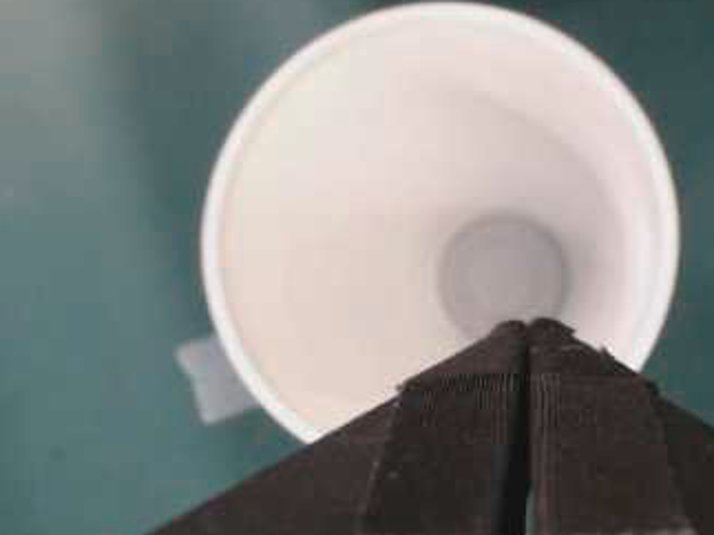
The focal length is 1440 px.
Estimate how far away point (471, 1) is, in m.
0.314
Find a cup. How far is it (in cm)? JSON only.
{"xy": [441, 215], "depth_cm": 30.2}
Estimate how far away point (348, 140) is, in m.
0.266
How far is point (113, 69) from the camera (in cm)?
32.1
